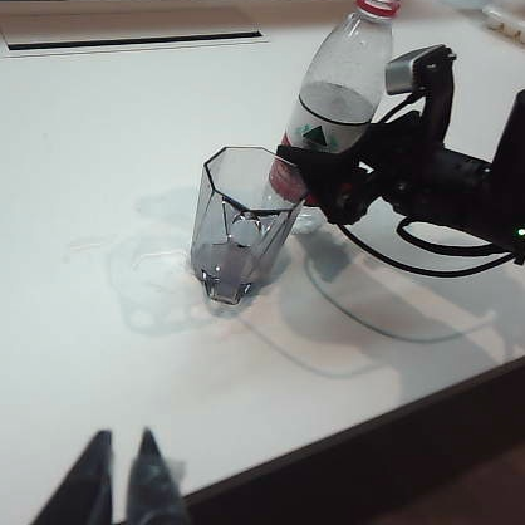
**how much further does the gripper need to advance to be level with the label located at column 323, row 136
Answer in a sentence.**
Looking down the gripper's axis, the fingertips are behind the label located at column 323, row 136 by 14.9 inches.

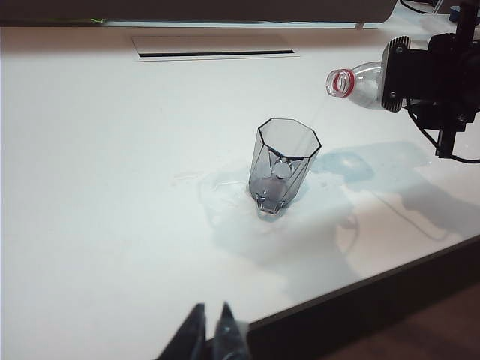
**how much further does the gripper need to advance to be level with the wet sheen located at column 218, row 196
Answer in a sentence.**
Looking down the gripper's axis, the fingertips are behind the wet sheen located at column 218, row 196 by 13.3 inches.

